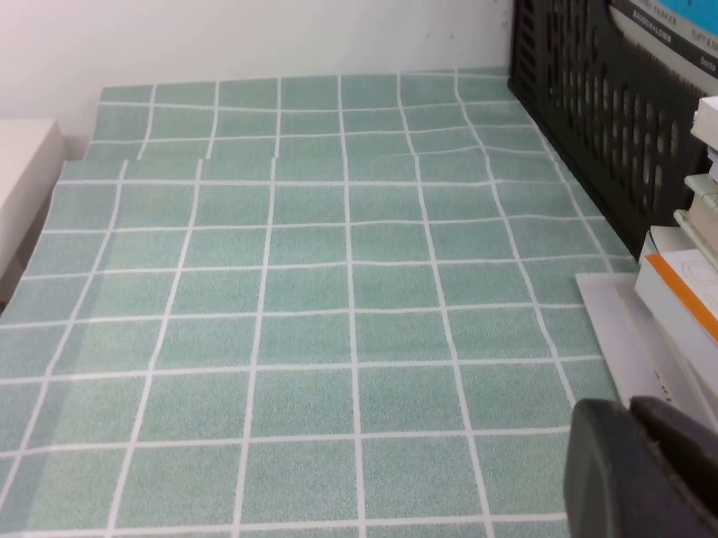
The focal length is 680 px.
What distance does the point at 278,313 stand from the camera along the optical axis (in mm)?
374

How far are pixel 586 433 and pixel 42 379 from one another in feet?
0.999

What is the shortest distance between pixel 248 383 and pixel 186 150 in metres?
0.240

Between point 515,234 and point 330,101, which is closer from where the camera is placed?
point 515,234

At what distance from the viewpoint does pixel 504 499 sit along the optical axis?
0.939 ft

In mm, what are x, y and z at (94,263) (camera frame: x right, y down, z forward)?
(-160, -8, 409)

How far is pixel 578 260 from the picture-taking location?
40.4cm

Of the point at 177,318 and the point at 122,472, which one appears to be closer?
the point at 122,472

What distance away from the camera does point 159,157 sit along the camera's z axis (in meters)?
0.503

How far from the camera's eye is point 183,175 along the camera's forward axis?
1.585ft

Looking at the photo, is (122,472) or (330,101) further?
(330,101)

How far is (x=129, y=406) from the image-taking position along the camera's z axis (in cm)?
32.7

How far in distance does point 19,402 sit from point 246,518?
132 mm

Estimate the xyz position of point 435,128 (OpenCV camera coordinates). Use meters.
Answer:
(0.056, -0.116, 0.529)

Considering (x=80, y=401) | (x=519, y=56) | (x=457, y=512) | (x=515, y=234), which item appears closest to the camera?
(x=457, y=512)

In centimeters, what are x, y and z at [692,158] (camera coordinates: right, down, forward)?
(15.8, -5.7, 33.2)

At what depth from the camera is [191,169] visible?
1.606ft

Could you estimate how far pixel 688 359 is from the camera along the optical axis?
0.282 metres

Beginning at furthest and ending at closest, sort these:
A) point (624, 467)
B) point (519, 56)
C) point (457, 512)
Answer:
point (519, 56) > point (457, 512) > point (624, 467)

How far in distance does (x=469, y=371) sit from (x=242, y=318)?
0.125 m

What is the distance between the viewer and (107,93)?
22.80 inches

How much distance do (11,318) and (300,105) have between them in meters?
0.285
